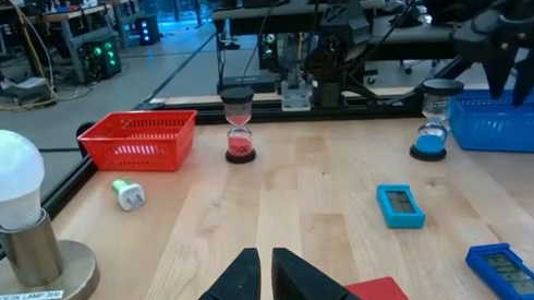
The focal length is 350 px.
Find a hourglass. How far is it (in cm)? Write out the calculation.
Pixel: (428, 151)
Edge pixels: (424, 159), (444, 80)
Size in pixels = sqrt((444 - 424)^2 + (159 - 80)^2) = 81 px
True size: about 10.2 cm
Distance = focal length * true size / size in pixels = 350 * 10.2 / 81 = 44.1 cm
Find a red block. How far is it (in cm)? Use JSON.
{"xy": [377, 291], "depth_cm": 27.9}
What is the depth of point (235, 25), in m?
1.001
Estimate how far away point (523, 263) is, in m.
0.291
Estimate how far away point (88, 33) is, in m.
4.024
